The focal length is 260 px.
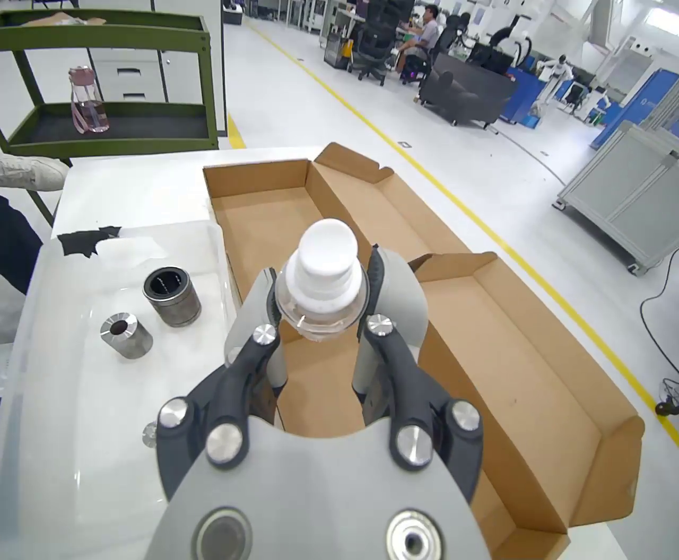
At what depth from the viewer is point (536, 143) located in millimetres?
3027

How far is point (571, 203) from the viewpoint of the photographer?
188.3 cm

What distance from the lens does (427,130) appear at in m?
2.544

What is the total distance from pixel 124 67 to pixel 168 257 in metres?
1.740

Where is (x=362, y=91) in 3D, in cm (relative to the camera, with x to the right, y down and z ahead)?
(35.2, -206.6, 294.0)

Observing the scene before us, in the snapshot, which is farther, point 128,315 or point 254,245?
point 254,245

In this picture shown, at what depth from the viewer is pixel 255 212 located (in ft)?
1.607

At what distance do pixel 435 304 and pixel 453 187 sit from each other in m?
1.822

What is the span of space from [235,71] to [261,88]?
1.649 feet

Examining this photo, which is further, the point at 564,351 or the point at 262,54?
the point at 262,54

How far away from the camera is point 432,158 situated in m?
2.137

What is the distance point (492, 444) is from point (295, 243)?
0.398 meters

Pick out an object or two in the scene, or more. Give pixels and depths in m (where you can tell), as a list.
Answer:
- small steel bushing (127, 334): 0.271 m
- green shelf cart (156, 41): 0.617 m
- clear collar (324, 327)
- dark bearing sleeve (172, 295): 0.288 m
- clear tray (32, 370)

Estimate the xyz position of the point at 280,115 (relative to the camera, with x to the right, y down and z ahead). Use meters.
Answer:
(-0.428, -1.254, 2.091)

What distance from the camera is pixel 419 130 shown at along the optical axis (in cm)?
250.0

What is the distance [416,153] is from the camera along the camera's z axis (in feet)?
6.979

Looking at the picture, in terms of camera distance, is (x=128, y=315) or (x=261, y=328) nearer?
(x=261, y=328)

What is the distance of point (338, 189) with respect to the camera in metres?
0.489
